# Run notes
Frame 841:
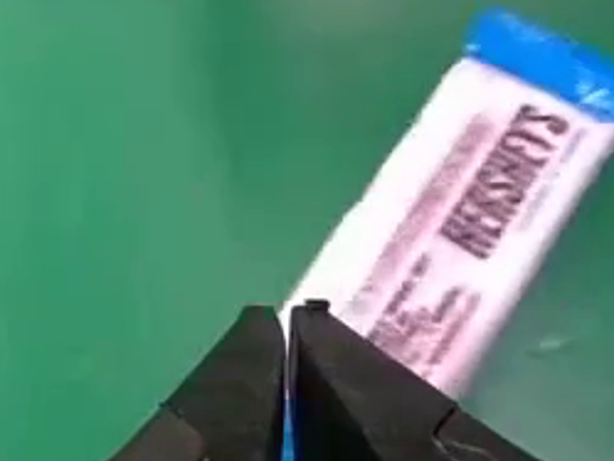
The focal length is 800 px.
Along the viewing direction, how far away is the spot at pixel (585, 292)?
13.7 cm
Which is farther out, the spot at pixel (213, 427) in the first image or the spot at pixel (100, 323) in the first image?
The spot at pixel (100, 323) in the first image
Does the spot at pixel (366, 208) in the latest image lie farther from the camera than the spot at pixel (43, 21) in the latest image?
No
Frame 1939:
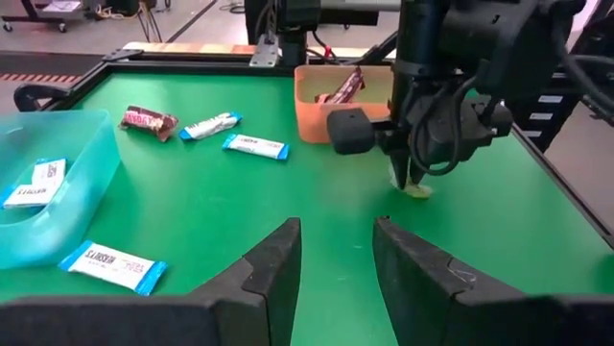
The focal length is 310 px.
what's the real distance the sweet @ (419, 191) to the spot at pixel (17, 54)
388.0 cm
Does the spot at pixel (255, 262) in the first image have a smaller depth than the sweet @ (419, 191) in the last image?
Yes
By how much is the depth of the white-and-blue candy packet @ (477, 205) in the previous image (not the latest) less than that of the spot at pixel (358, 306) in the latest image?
13.3 cm
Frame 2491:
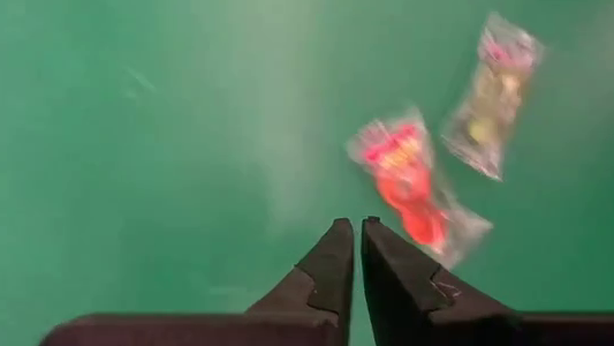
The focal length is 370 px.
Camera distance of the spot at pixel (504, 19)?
19.4 cm
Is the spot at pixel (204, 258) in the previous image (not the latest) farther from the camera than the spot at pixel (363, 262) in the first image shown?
Yes
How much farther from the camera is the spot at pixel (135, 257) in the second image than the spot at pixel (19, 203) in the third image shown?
14.1 cm
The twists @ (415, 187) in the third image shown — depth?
17.3 cm
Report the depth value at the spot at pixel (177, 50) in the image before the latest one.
68.2 cm
